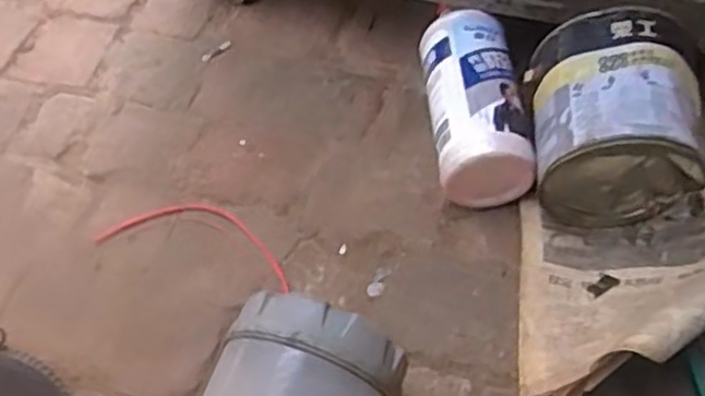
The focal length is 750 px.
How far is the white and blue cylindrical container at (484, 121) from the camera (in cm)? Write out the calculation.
Edge pixels: (461, 9), (493, 207)
Real size ≈ 22.1 cm
Apparent size = √((493 - 461)² + (207 - 9)²) = 201 px
Distance from the camera = focal length · real size / apparent size = 750 · 22.1 / 201 = 82.5 cm
